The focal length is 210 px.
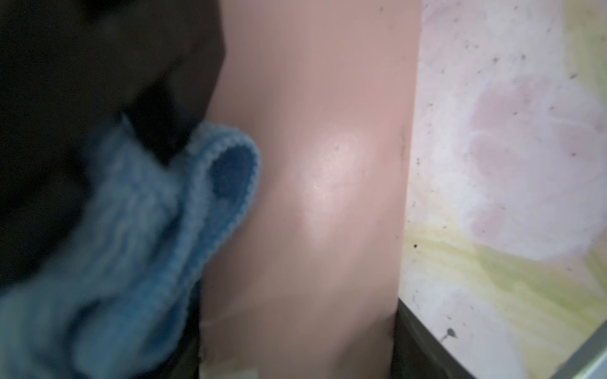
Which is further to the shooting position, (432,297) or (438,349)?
(432,297)

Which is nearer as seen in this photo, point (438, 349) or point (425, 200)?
point (438, 349)

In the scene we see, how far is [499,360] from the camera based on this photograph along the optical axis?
0.099 m

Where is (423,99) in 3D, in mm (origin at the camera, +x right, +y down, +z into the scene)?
(56, -36, 96)

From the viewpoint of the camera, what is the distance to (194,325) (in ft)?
0.257

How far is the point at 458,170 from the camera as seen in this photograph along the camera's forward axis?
0.096 meters

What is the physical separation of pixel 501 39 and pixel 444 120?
0.039 m

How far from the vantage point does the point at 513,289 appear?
3.80 inches

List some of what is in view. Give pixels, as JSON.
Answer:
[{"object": "pink eyeglass case", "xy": [311, 197]}]

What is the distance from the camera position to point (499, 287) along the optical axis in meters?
0.097

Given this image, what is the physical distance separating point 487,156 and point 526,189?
22 mm

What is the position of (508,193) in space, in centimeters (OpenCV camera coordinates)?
(9.3, 0.3, 9.4)

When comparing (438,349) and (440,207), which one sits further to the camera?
(440,207)

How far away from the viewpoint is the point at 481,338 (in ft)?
0.325

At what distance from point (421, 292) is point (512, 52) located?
0.352ft

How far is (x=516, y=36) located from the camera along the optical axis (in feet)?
0.297

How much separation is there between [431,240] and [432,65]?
0.074 meters

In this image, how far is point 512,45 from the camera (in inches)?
3.58
